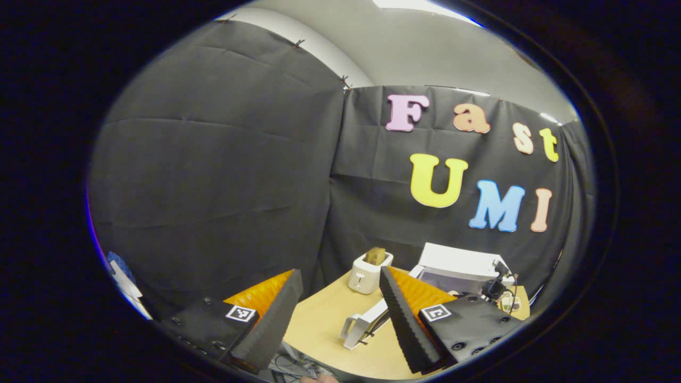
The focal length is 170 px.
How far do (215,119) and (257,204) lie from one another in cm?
48.0

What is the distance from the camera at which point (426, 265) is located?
509 millimetres

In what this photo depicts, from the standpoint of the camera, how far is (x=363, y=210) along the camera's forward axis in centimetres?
107.3

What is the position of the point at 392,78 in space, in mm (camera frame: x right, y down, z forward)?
(924, -2395, 2313)

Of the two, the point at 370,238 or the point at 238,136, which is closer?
the point at 238,136

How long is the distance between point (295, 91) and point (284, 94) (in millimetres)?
84

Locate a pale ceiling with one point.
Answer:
(414, 47)

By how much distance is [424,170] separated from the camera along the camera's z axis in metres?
0.943

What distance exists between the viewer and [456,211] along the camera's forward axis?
33.30 inches

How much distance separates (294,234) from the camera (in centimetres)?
92.8

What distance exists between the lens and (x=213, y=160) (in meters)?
0.520

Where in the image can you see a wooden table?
(324,318)

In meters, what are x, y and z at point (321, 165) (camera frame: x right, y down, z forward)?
(-0.130, -0.201, 1.048)

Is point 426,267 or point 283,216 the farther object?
point 283,216

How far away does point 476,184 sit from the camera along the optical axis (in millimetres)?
788

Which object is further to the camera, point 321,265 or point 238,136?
point 321,265

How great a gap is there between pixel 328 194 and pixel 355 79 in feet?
7.872

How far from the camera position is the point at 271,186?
77.5cm

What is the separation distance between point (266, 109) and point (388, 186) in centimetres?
85.1
